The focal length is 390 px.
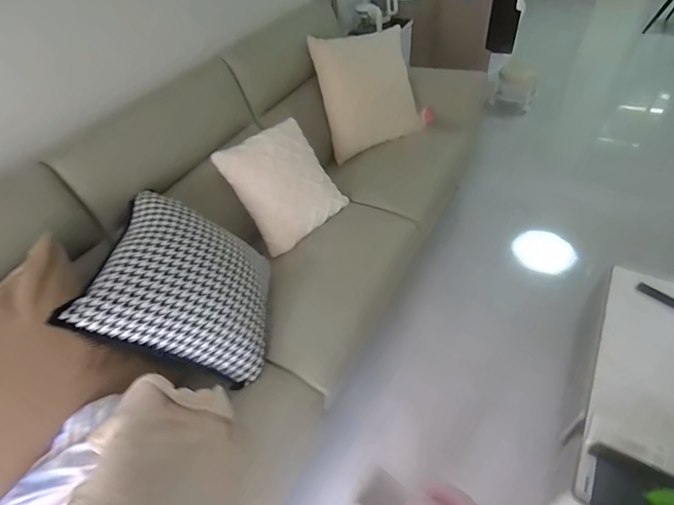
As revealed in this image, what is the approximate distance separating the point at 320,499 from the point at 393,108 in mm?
1421

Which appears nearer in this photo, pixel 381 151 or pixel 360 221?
pixel 360 221

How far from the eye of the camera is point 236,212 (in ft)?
4.37

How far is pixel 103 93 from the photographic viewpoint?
122.0cm

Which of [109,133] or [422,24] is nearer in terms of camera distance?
[109,133]

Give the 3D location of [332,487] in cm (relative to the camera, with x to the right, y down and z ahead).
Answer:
(-1.4, 69.4, 115.2)

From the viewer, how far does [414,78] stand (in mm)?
1724

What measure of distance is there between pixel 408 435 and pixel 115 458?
1.16 metres

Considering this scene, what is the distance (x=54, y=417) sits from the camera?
2.838ft

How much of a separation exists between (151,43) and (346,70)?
70.0 cm

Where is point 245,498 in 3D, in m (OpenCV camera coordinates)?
(-0.241, 0.644, 1.019)

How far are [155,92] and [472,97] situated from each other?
4.265 feet

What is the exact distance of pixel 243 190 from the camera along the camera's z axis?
1.26m

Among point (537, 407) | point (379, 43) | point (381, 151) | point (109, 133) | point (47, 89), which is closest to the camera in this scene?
point (47, 89)

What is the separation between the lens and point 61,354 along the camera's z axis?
82.3 centimetres

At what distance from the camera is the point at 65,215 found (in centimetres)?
123.9

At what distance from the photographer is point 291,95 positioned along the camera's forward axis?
1.47m

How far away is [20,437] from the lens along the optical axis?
0.83 metres

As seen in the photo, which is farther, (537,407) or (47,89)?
(537,407)

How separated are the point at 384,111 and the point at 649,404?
1293 millimetres

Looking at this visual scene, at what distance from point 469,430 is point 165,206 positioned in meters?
1.22

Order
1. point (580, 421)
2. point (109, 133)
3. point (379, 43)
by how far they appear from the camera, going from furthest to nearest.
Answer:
point (379, 43)
point (109, 133)
point (580, 421)

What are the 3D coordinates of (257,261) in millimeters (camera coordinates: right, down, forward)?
(-242, 27, 1178)
